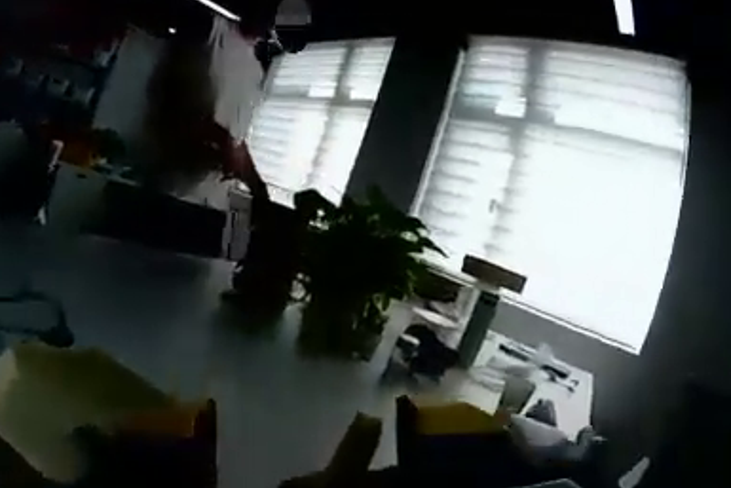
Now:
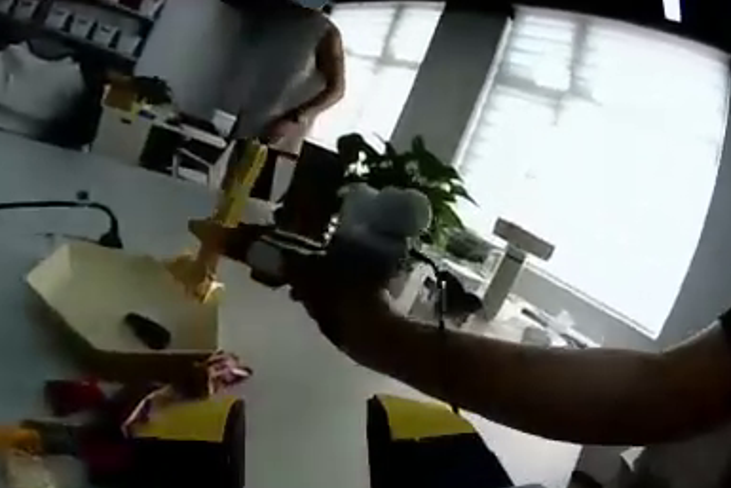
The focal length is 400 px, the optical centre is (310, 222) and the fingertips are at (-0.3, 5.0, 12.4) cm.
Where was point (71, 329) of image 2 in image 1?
[15, 453]
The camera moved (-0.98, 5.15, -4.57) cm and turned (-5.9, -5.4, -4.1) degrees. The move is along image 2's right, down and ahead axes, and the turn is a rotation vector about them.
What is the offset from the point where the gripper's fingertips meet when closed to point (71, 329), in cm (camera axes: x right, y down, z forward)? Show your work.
Same point in image 1: (15, 453)
Lens distortion: too large to triangulate
Depth by eye ~ 27.2 cm
Right of the camera ~ -19.3 cm
Down from the camera ~ 8.6 cm
Offset = (right, down, depth) - fingertips = (-19.3, 8.6, 27.2) - (-0.3, 5.0, 12.4) = (-19.0, 3.6, 14.8) cm
Between the fingers? no
